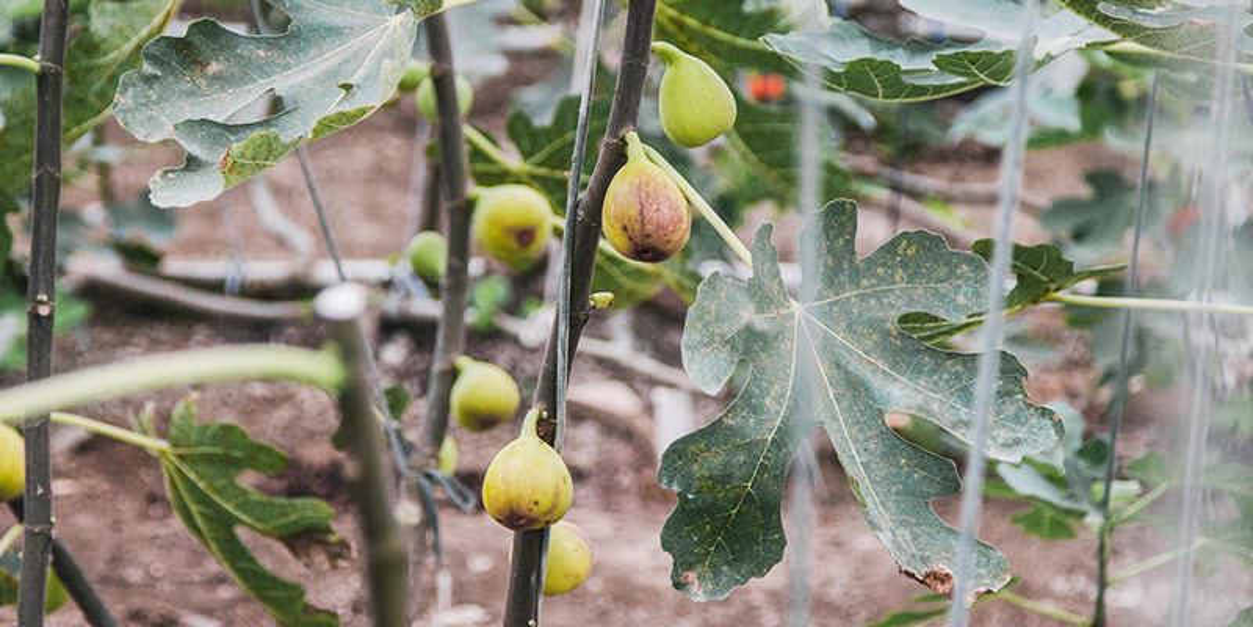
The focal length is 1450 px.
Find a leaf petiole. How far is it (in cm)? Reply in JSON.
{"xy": [700, 206], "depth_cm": 69.1}
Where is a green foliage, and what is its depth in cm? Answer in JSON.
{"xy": [834, 395], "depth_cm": 70.6}
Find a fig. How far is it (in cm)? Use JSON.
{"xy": [644, 209], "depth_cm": 64.0}
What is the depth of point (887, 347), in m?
0.707
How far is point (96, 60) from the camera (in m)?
0.840
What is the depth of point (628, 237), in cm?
64.4
